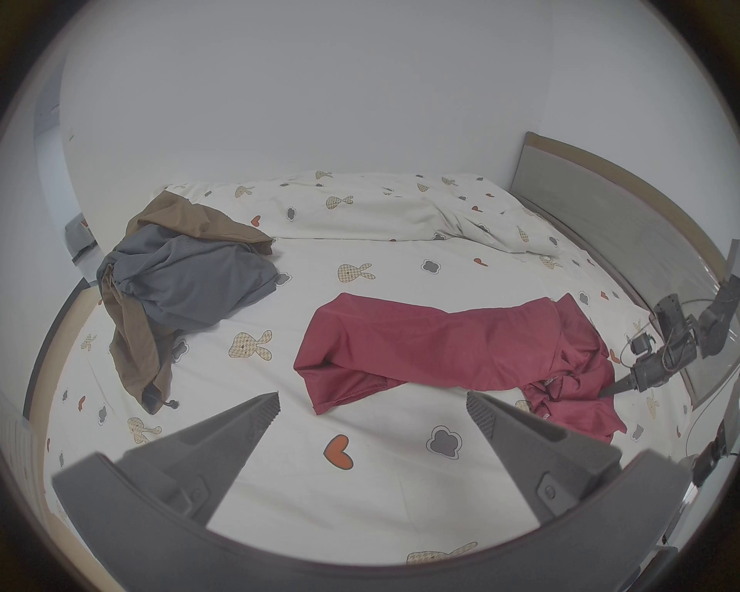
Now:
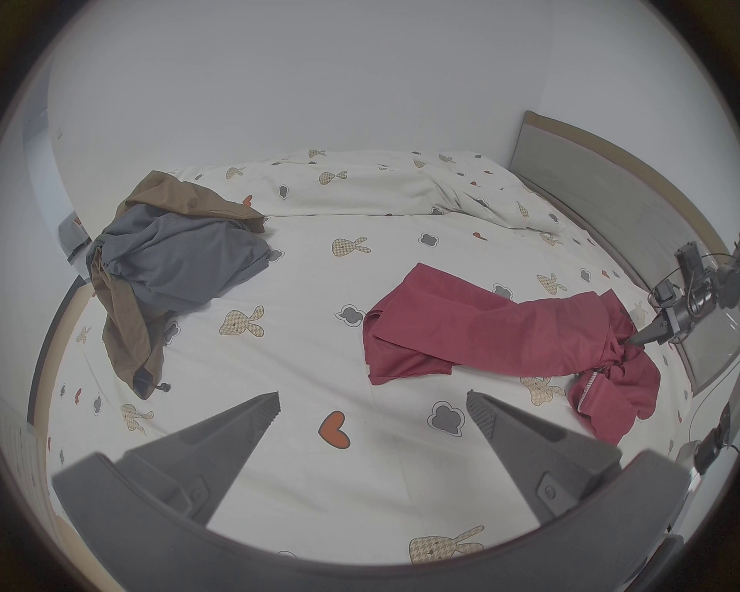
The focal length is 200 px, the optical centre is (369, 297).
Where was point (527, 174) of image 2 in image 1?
[528, 195]
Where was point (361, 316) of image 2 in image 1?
hidden
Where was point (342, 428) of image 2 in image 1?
[346, 450]
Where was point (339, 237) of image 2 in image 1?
[345, 263]
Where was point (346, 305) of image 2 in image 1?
hidden
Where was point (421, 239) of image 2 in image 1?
[423, 265]
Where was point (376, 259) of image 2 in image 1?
[380, 286]
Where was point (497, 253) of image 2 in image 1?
[497, 279]
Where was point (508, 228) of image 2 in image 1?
[509, 253]
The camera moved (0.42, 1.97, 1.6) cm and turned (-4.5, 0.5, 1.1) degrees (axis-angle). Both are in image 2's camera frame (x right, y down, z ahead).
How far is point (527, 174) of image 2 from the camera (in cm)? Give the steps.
In image 1: (528, 195)
Lens distortion: too large to triangulate
Depth by eye ≈ 85.1 cm
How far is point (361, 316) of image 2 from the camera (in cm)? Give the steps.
In image 1: hidden, so can't triangulate
Depth by eye ≈ 30.1 cm
